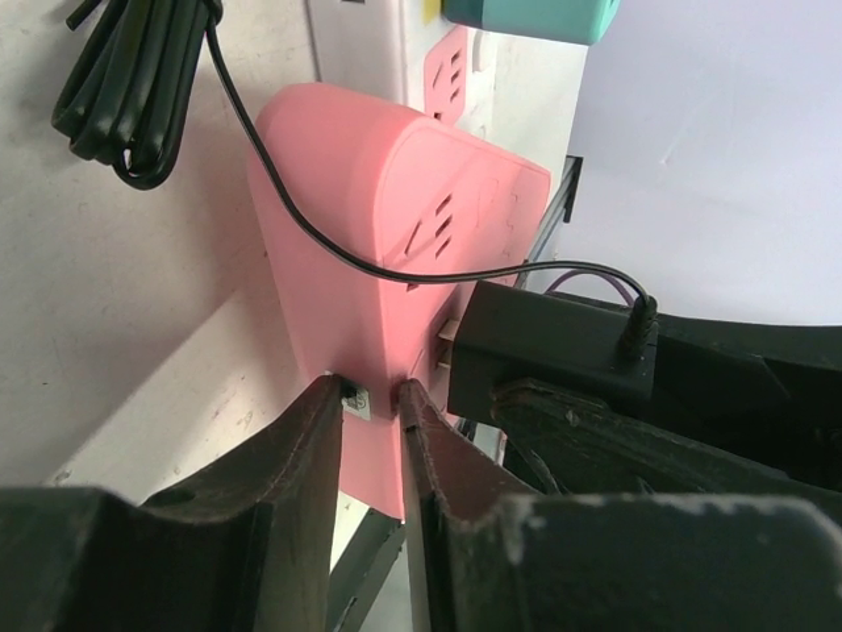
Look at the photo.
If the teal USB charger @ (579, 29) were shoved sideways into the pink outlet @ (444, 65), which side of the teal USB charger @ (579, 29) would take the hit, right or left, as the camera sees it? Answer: left
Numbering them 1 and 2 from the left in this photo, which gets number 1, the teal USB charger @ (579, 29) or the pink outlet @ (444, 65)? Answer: the pink outlet
